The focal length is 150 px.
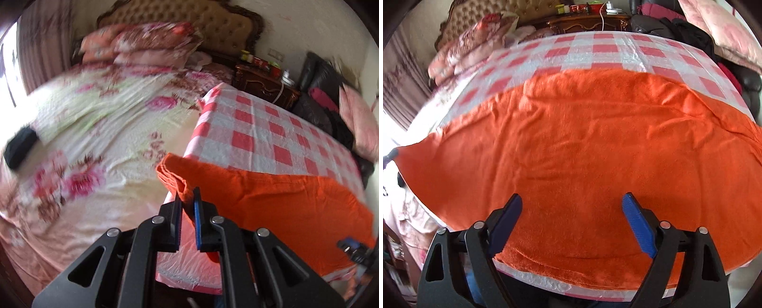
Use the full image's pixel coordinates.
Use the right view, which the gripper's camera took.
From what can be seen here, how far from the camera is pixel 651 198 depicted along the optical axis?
0.111 meters

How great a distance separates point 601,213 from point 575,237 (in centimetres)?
3.1

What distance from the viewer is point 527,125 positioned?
174 millimetres

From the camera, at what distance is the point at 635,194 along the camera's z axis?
11.7 centimetres

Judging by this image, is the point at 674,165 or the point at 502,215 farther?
the point at 674,165

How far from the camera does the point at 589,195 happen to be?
0.127 metres

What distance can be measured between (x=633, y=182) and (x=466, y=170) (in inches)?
8.66

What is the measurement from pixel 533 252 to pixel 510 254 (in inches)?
1.06

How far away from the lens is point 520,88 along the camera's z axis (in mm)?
200

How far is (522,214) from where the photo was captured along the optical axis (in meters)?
0.128

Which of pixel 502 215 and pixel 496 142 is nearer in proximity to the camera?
pixel 502 215

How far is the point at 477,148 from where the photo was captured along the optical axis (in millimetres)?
186

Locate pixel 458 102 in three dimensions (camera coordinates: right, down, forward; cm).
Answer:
(-32.3, -15.5, 29.7)

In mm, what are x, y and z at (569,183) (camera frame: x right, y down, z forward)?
(-4, 24, 137)

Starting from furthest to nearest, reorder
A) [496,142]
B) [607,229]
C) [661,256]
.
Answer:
[496,142] > [607,229] > [661,256]

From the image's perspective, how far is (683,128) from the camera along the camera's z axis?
0.128m

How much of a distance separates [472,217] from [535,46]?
1.521ft
